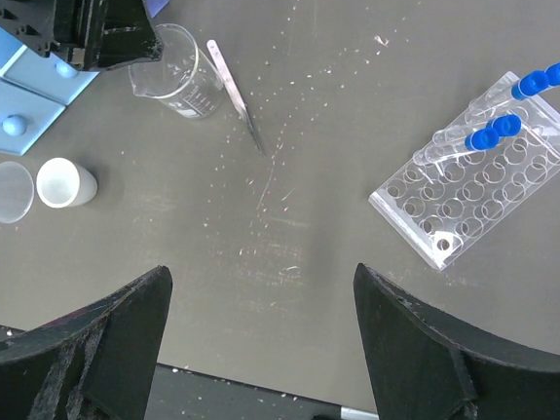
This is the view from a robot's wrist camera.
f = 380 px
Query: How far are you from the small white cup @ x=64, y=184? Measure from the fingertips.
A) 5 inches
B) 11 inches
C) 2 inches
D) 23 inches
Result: B)
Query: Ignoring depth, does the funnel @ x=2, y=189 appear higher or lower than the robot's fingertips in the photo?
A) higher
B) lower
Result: A)
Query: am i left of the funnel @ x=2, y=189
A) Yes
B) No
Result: B)
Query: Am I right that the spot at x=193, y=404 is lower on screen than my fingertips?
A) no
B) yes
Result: B)
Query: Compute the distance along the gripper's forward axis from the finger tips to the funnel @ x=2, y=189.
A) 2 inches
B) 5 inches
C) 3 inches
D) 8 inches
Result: D)
